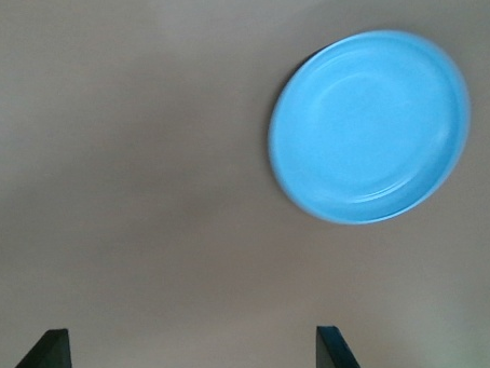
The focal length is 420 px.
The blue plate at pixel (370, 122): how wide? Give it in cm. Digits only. 19.9
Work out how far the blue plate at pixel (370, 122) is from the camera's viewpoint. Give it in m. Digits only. 0.437
